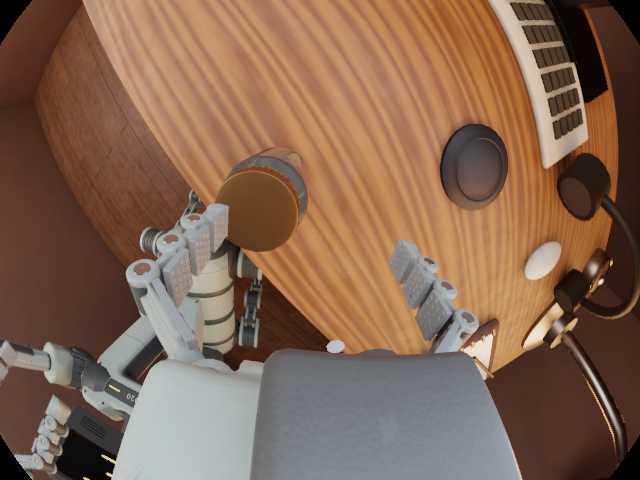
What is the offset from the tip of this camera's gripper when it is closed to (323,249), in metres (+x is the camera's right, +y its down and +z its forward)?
(0.010, 0.017, 0.197)

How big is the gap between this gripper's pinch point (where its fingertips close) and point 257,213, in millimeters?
58

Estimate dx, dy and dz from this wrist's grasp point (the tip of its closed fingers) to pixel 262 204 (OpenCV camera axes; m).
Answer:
(-0.042, -0.026, 0.025)

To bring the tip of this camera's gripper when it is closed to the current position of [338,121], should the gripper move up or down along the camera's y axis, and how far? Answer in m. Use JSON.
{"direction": "up", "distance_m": 0.147}

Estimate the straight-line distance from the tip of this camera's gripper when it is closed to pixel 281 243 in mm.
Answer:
51

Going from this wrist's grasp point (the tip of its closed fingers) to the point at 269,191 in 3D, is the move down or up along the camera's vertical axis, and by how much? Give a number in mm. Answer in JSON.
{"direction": "up", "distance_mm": 35}

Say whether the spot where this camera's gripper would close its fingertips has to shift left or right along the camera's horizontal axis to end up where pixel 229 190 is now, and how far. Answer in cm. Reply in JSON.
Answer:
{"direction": "left", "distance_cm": 6.8}

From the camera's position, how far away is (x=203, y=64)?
0.684 ft

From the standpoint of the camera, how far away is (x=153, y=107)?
228mm

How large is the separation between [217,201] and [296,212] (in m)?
0.067

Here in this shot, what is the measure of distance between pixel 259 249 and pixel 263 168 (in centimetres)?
7.0

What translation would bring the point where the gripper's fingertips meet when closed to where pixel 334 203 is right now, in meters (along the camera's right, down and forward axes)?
(0.024, -0.048, 0.162)

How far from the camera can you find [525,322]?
1.650ft

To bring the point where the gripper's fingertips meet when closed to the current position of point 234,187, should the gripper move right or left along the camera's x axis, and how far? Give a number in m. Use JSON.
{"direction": "left", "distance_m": 0.063}

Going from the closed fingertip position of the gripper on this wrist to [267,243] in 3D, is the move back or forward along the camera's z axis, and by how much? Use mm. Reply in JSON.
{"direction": "forward", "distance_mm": 42}

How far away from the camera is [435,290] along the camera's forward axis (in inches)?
4.11

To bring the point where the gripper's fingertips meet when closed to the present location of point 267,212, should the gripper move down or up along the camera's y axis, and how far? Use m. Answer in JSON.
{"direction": "up", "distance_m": 0.020}

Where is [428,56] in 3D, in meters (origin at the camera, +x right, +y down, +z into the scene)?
(0.145, -0.246, 0.207)

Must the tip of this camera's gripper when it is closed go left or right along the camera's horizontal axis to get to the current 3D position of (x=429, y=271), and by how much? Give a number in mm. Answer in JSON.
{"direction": "right", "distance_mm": 68}

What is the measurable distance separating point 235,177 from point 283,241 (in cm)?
6.7
